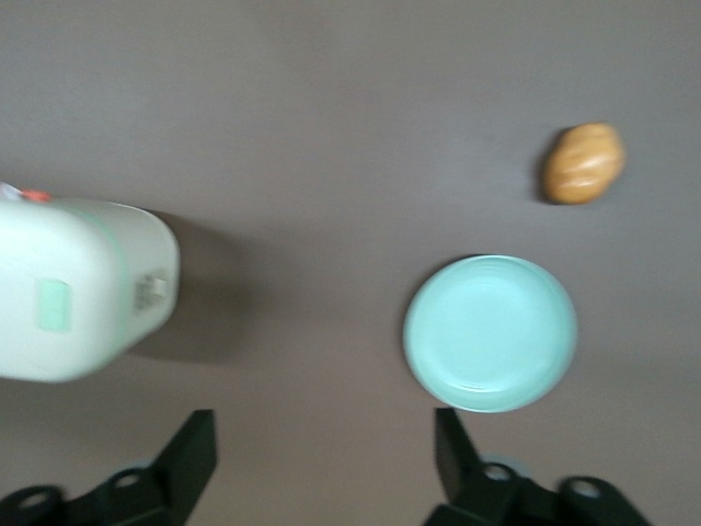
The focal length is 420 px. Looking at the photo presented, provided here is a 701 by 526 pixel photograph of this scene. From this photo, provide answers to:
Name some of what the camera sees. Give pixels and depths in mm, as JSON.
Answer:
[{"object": "pale green plate", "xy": [490, 332], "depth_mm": 523}, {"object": "cooker", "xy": [77, 290], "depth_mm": 356}]

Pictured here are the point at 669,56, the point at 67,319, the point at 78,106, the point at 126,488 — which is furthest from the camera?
the point at 78,106

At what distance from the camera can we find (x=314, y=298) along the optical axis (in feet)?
1.75

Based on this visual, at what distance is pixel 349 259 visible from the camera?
20.68 inches

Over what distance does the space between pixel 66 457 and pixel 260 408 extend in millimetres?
286

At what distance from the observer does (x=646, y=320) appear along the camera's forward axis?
522 millimetres

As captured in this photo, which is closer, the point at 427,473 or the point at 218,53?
the point at 218,53

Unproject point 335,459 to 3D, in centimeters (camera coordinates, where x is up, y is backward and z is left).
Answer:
(-26.4, -56.6, 2.6)

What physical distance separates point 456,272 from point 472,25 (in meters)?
0.28

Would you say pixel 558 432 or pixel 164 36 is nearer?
pixel 164 36

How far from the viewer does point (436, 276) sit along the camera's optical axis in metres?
0.50

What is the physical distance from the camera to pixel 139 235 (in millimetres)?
435

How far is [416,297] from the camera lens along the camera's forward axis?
528 millimetres

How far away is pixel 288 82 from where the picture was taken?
0.50 m

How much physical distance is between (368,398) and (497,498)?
48.0 centimetres

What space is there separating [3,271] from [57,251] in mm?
49

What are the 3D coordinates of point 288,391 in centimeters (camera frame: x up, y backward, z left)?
(-16.8, -55.4, 8.8)

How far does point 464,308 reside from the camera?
20.42 inches
